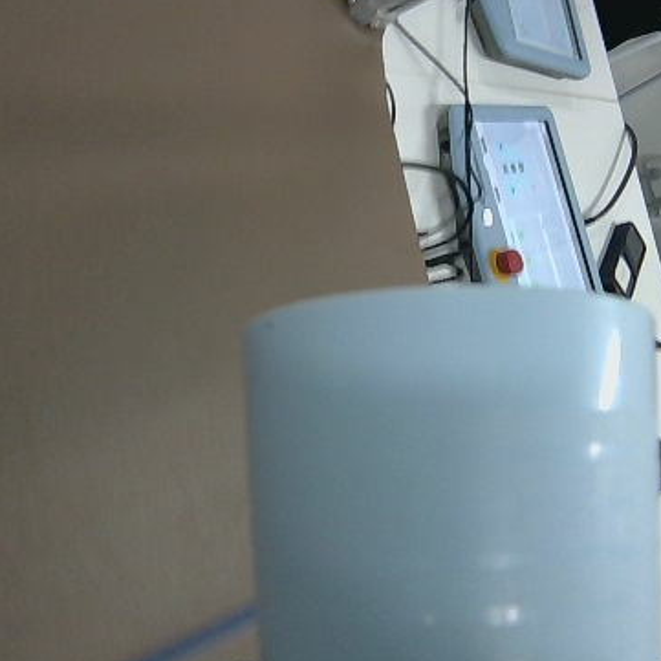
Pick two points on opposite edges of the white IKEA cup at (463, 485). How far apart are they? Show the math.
True span: about 5.2 cm
Edges: (253, 488), (658, 483)
Span in pixels = sqrt((658 - 253)^2 + (488 - 483)^2) = 405 px
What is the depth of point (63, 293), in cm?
41.5
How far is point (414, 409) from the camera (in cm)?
9.3
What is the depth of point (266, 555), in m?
0.107
